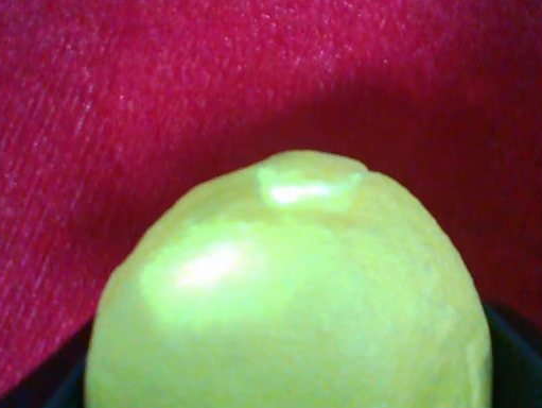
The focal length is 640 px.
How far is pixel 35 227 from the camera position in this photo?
137mm

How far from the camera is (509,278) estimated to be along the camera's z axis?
129mm

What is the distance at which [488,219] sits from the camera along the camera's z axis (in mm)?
128

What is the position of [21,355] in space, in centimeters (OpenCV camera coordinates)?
(-5.3, 3.2, 14.2)

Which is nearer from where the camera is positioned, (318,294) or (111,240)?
(318,294)

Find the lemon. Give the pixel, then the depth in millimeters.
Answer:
[291,304], 77 millimeters

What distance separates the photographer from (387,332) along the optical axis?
0.078 metres

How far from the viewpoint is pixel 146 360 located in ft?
0.257

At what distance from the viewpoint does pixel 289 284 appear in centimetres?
7.7

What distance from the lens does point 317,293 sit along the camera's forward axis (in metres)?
0.077

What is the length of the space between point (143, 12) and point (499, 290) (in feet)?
0.295

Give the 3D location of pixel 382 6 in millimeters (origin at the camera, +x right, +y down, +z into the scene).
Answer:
(22, -38, 124)

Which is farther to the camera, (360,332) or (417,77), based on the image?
(417,77)

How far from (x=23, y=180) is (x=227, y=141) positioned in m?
0.044

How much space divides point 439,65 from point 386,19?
0.045 feet

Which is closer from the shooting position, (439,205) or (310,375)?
(310,375)

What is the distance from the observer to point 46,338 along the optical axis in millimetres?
140

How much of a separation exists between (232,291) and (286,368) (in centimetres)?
1.1
